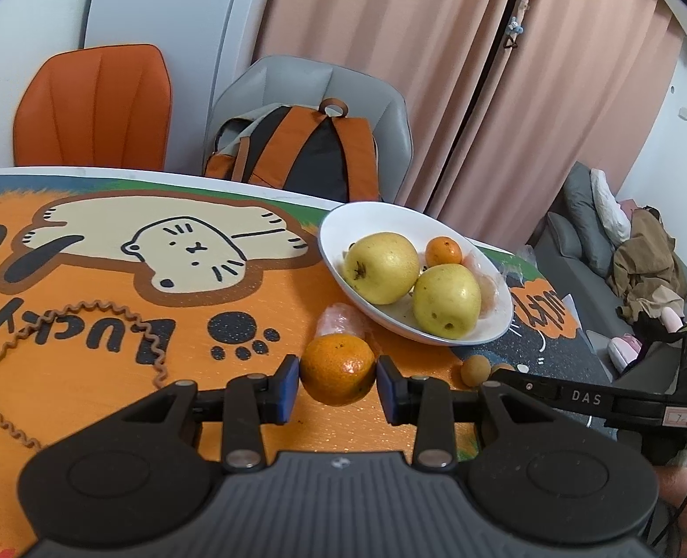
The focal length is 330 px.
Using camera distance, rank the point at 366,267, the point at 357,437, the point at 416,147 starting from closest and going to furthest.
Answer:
the point at 357,437 → the point at 366,267 → the point at 416,147

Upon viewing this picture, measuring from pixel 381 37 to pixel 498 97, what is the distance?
0.62 meters

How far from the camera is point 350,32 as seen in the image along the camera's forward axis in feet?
3.55

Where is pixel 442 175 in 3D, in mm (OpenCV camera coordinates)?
(512, -537, 1578)

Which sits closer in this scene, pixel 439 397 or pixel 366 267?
pixel 439 397

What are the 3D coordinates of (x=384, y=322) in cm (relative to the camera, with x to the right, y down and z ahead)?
(3.1, 3.3, 24.6)

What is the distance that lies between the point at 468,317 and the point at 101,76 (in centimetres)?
102.8

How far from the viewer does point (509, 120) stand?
1337 millimetres

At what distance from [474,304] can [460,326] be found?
0.88 inches

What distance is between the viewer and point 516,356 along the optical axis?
1.002ft

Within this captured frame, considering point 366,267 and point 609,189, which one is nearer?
point 366,267

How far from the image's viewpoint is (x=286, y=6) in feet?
3.17

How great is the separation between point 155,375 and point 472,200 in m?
1.75

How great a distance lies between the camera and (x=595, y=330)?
4.203 feet

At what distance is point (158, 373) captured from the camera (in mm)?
185

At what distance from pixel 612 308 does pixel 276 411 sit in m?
1.94

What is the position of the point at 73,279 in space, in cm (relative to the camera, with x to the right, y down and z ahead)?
(-23.1, -0.1, 20.9)

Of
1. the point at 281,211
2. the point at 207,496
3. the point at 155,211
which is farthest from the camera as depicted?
the point at 281,211

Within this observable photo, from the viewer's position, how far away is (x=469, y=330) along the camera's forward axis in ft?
0.81

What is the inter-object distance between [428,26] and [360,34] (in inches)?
11.95

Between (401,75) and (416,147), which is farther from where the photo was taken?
(416,147)

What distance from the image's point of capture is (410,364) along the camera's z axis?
0.846 feet

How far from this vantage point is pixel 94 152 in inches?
26.75
